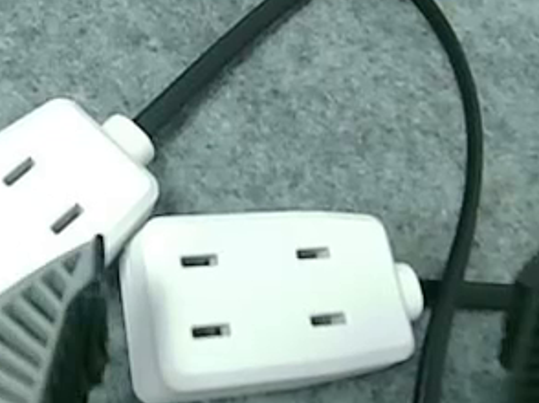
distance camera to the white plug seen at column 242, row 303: 14.1 centimetres
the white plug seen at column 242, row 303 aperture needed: 3.0 centimetres
